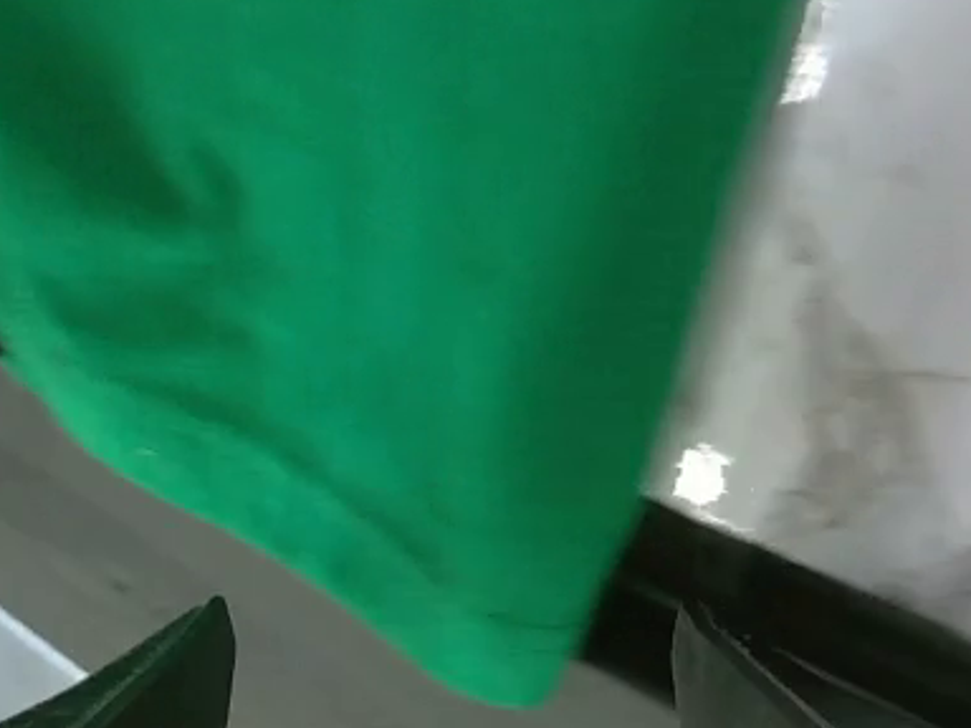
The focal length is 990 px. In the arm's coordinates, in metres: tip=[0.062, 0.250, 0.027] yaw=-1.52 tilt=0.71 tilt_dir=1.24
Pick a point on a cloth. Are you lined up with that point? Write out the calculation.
Cloth: pixel (342, 211)
Going straight down, the gripper lands at: (454, 624)
Offset right in the image ≈ -0.022 m
Offset up in the image ≈ 0.057 m
Image right, in the arm's axes = (cos(yaw), sin(yaw)) = (cos(-1.52), sin(-1.52)) = (0.051, -0.999)
Image up, in the arm's axes = (-sin(yaw), cos(yaw)) = (0.999, 0.051)
Move = offset right × image right + offset up × image up = -0.022 × (0.051, -0.999) + 0.057 × (0.999, 0.051) = (0.056, 0.025) m
New position = tip + move = (0.062, 0.250) + (0.056, 0.025) = (0.118, 0.275) m
Length of the move = √(0.056² + 0.025²) = 0.061 m
Lined up (within 0.02 m)? 0.061 ≥ 0.02, so no
